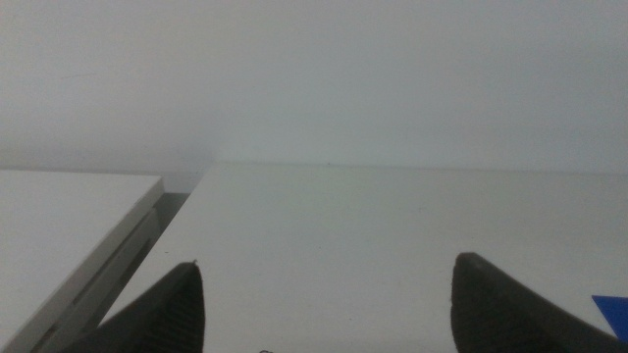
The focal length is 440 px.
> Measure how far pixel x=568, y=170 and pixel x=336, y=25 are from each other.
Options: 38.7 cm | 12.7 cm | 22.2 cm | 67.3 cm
38.7 cm
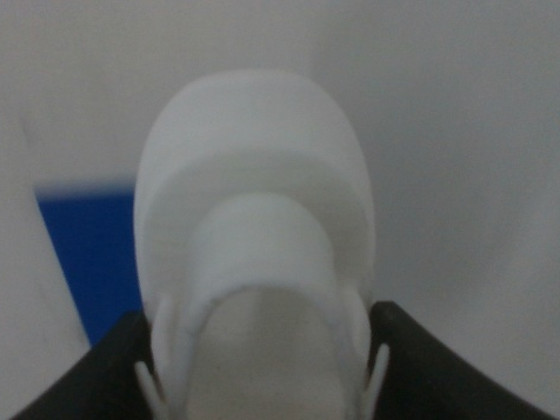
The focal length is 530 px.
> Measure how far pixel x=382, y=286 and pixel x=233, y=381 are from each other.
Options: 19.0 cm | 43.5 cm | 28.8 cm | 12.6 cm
12.6 cm
